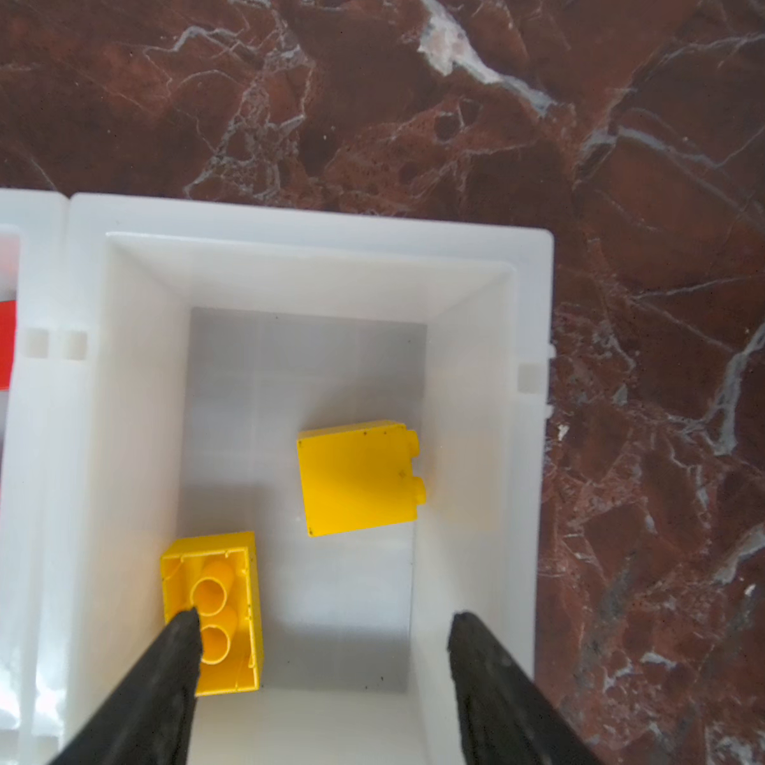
To grasp the yellow lego at pixel [363, 489], the gripper must open about 0.038 metres.
